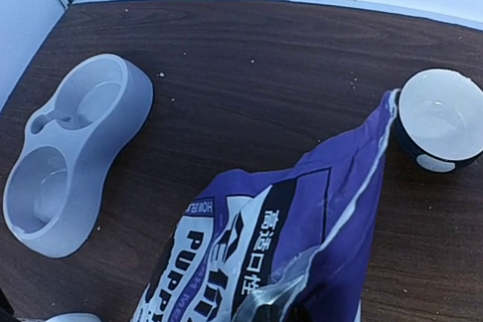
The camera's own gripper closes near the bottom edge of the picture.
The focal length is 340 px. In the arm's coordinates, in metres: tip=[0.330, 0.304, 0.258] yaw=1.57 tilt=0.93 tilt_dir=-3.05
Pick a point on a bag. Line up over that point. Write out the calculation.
Bag: at (279, 239)
Spot straight below the gripper: (313, 312)
Error right in the image ≈ -0.002 m
Error up in the image ≈ 0.028 m
Image right, in the arm's axes = (cos(yaw), sin(yaw)) = (cos(1.57), sin(1.57)) = (0.001, 1.000)
Image up, in the arm's axes = (-sin(yaw), cos(yaw)) = (-1.000, 0.001)
Move = error right * image right + error up * image up = -0.002 * (0.001, 1.000) + 0.028 * (-1.000, 0.001) = (-0.028, -0.002) m
New position = tip + move = (0.330, 0.304) + (-0.028, -0.002) = (0.302, 0.302) m
Length of the move = sqrt((-0.028)^2 + (-0.002)^2) = 0.028 m
Already lined up (within 0.02 m)? 0.028 >= 0.02, so no
